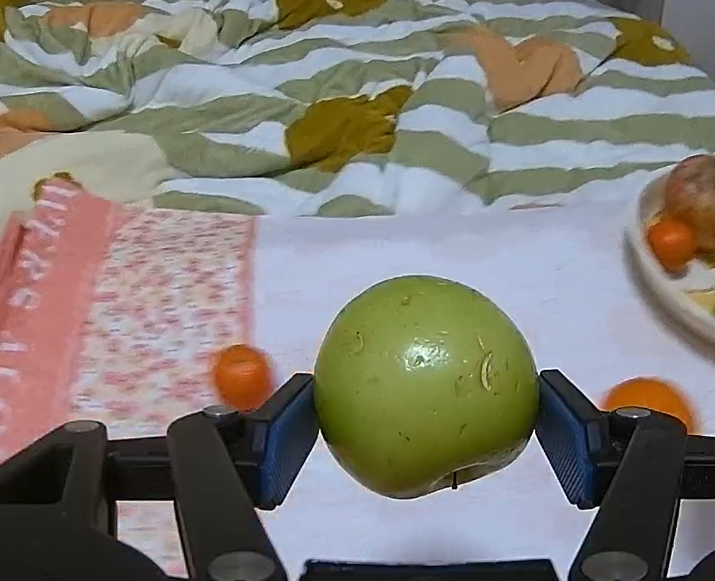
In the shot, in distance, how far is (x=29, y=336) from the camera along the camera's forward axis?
375 mm

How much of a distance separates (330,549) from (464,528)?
0.223ft

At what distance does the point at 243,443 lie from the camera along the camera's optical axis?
11.4 cm

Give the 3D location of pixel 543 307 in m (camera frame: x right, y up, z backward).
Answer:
(0.121, -0.012, -0.404)

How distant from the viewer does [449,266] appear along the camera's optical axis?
0.429 metres

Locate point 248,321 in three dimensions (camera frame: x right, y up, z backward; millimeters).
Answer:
(-68, -20, -393)

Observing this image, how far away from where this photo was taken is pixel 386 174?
0.727 meters

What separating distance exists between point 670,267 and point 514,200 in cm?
37.2

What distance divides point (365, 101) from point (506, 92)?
22.1 centimetres

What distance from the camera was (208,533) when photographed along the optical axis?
0.074 meters

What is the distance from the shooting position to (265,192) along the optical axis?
78.5 cm

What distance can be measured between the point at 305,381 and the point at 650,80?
106.6cm

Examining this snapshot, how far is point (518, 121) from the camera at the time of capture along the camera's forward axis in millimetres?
910

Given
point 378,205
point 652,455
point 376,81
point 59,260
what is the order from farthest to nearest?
point 376,81 → point 378,205 → point 59,260 → point 652,455

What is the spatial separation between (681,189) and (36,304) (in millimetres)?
460

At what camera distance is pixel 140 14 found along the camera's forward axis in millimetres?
1024

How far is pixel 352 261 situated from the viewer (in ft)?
1.417

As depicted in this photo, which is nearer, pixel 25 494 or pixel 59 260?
pixel 25 494

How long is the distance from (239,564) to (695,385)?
1.217ft

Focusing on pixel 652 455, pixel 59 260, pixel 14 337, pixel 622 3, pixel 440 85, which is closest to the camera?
pixel 652 455

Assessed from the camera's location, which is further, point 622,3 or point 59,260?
point 622,3

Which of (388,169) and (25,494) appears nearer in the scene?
(25,494)

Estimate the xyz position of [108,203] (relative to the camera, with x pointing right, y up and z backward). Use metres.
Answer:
(-0.202, 0.067, -0.481)
